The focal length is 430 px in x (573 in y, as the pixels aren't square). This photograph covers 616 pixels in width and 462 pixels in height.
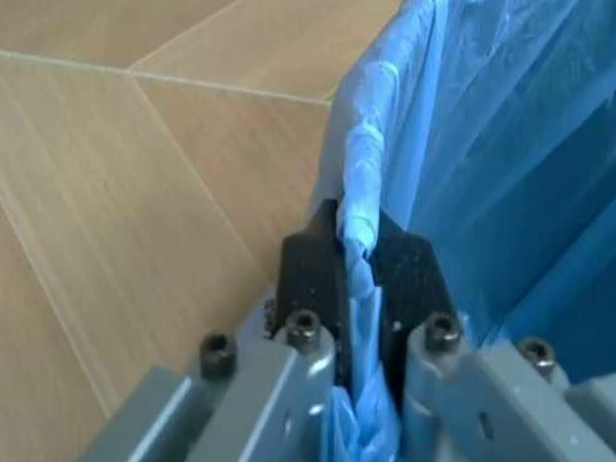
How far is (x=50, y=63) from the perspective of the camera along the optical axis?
16.55 inches

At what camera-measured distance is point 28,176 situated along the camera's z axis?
37.1 centimetres

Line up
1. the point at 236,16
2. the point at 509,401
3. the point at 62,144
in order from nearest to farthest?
1. the point at 509,401
2. the point at 62,144
3. the point at 236,16

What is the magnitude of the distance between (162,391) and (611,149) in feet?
0.71

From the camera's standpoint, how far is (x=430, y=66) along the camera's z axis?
6.01 inches

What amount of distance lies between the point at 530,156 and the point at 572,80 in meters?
0.03

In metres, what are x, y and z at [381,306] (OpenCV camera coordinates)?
(0.017, 0.013, 0.101)

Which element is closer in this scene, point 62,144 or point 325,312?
point 325,312

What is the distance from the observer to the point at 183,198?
14.88 inches

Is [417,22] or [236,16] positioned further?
[236,16]

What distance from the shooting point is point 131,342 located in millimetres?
327

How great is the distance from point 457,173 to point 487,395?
0.466ft

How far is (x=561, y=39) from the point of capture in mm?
175

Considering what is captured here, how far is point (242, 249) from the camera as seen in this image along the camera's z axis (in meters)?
0.36

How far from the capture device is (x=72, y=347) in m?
0.32

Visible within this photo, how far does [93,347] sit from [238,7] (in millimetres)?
308

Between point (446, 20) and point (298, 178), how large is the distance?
9.89 inches

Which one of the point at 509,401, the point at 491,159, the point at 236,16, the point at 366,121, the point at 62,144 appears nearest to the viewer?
the point at 509,401

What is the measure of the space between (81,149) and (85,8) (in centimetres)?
14.2

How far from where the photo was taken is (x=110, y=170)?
0.38 metres

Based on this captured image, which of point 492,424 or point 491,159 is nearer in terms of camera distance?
point 492,424

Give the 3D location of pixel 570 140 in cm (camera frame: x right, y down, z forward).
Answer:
(12.6, -3.3, 20.2)

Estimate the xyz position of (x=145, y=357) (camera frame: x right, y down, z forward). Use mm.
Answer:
(-122, 72, 323)
